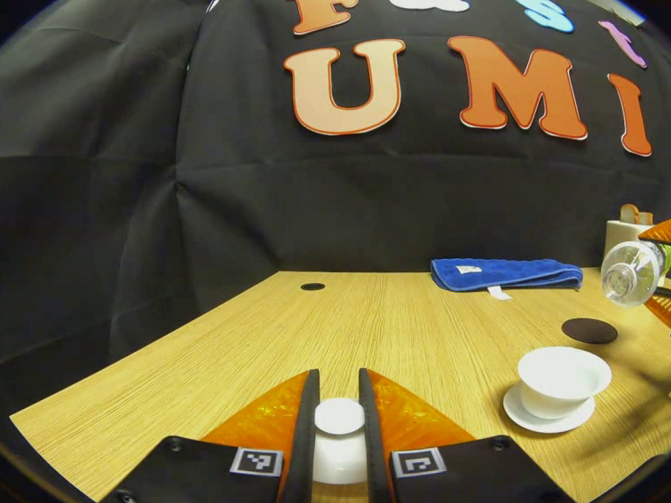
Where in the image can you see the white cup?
[561, 380]

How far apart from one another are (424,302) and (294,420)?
1.569ft

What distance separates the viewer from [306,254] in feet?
2.517

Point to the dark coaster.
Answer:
(588, 330)

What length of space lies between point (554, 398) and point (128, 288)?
705mm

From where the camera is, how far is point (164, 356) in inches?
11.99

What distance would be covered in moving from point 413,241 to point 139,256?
65.6cm

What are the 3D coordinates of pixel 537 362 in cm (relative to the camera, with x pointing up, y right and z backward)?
(-10.9, 17.5, -18.2)

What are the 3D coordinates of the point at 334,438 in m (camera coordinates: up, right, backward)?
(-0.082, -0.001, -0.087)

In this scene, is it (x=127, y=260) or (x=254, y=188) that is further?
(x=254, y=188)

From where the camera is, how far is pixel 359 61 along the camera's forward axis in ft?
1.874

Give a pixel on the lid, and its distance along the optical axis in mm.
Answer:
(339,418), 97 mm

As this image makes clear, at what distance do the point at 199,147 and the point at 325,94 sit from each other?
0.358m

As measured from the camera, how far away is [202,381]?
0.848 feet

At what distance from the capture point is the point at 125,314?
47.5 centimetres

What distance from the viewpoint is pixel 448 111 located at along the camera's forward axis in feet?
1.839

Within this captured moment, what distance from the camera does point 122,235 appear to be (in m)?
0.477

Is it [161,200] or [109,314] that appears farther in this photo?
[161,200]

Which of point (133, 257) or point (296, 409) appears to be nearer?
point (296, 409)

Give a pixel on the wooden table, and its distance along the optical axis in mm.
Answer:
[318, 328], 426 mm

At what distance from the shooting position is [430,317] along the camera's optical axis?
45.5cm
